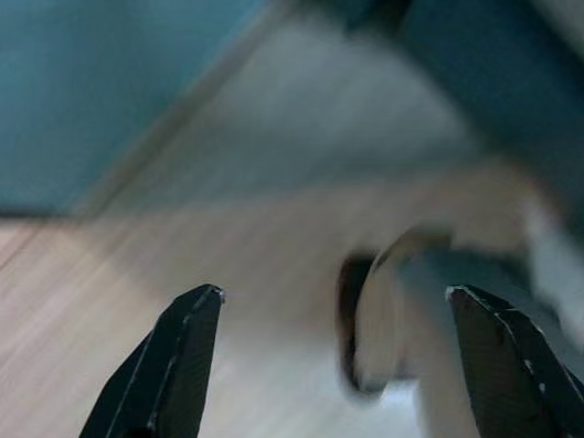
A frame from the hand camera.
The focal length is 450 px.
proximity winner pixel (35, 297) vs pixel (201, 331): pixel (201, 331)
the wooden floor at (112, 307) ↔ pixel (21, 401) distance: 174 mm
